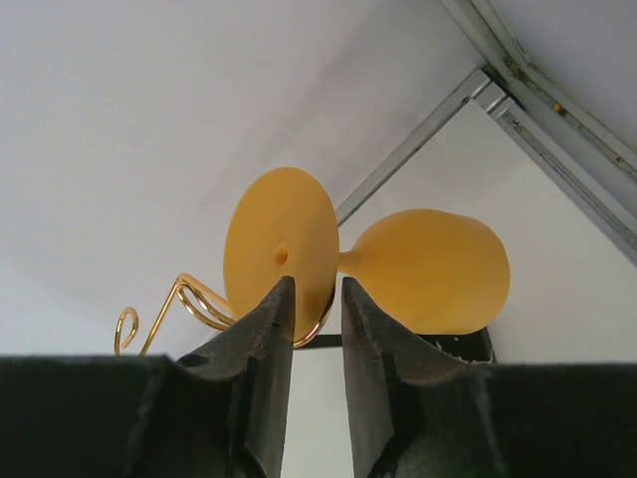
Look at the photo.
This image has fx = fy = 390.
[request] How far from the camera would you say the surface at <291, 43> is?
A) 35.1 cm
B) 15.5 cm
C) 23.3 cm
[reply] A
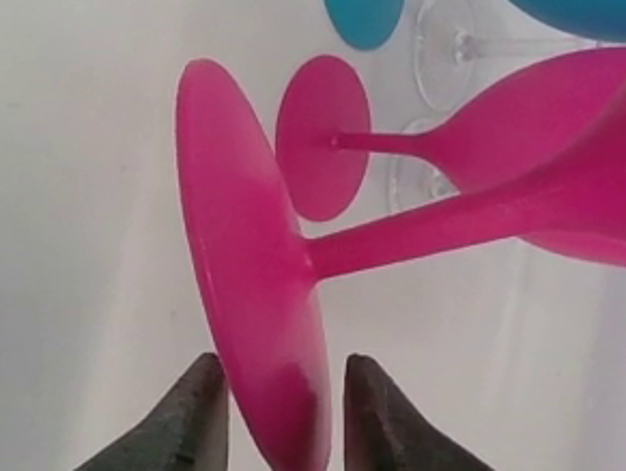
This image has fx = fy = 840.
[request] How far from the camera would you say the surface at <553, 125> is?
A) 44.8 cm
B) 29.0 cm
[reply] B
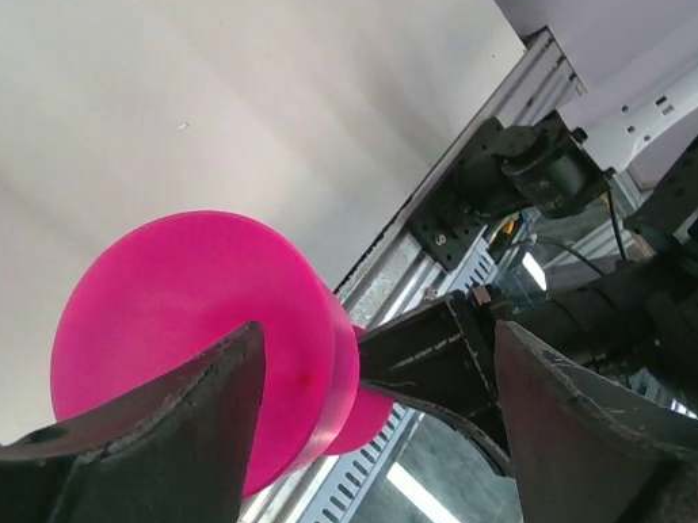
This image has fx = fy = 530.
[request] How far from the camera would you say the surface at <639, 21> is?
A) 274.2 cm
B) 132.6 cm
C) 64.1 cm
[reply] C
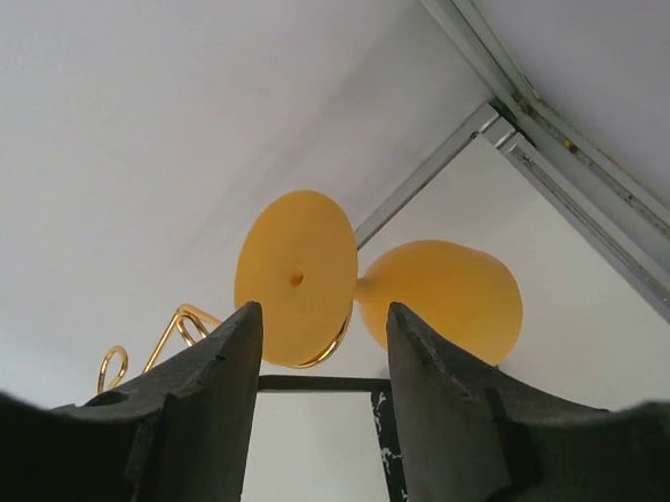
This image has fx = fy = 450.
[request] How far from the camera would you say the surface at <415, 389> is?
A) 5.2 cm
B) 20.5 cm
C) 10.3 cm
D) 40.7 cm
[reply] C
